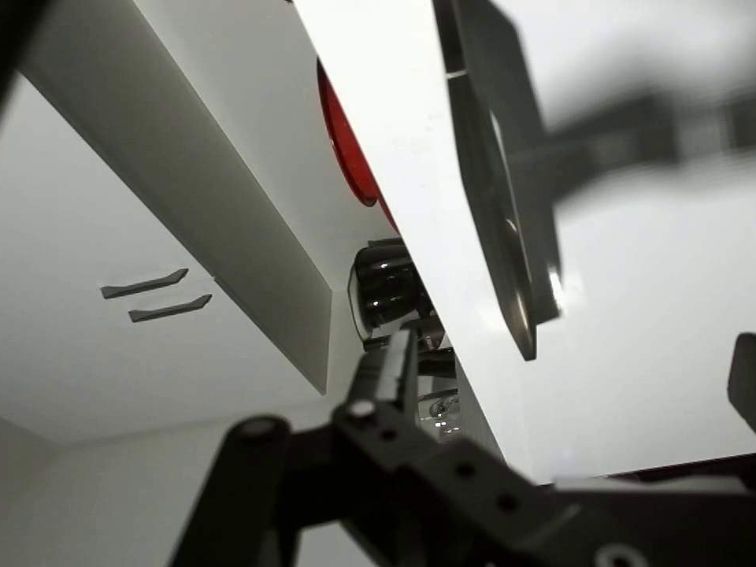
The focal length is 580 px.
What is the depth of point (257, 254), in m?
1.20
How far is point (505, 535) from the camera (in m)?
0.08
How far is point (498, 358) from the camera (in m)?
0.32
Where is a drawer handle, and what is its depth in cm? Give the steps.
Pixel: (141, 316)
Opposite edges: (130, 317), (208, 300)
Apparent size = sqrt((208 - 130)**2 + (317 - 300)**2) = 80 px
True size ~ 15.6 cm
Depth = focal length * true size / apparent size = 580 * 15.6 / 80 = 113.1 cm
